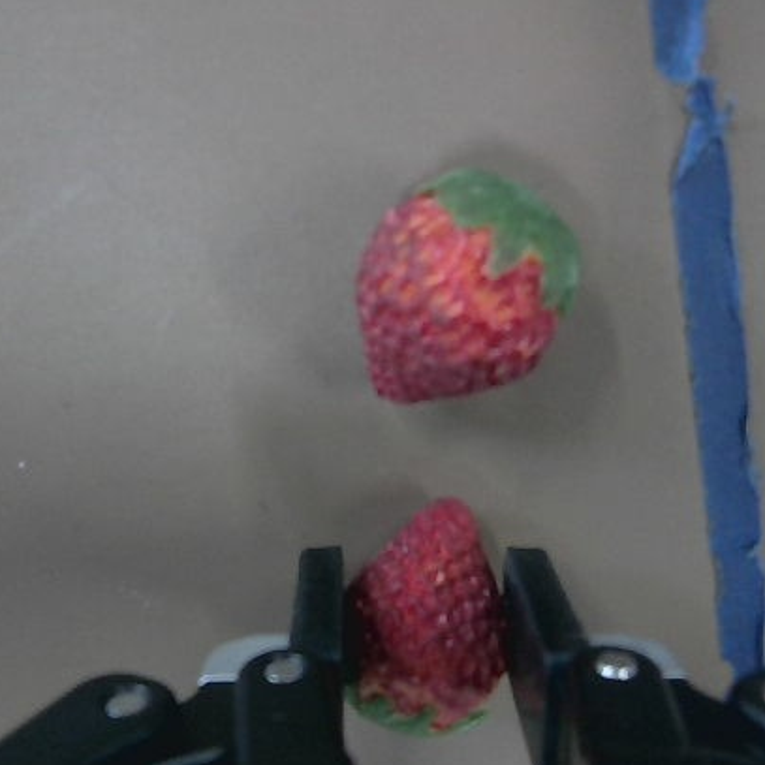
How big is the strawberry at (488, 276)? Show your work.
True size ~ 3.2 cm
Endpoints: (358, 301), (577, 259)
Apparent size = sqrt((577 - 358)**2 + (301 - 259)**2) = 223 px
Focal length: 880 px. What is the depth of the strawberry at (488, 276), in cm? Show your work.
Distance from the camera = focal length * true size / apparent size = 880 * 3.2 / 223 = 12.6 cm
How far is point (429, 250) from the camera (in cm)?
12.1
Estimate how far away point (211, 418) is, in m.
0.15
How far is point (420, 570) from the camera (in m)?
0.14
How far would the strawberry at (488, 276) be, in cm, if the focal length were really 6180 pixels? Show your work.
Distance from the camera = focal length * true size / apparent size = 6180 * 3.2 / 223 = 88.7 cm
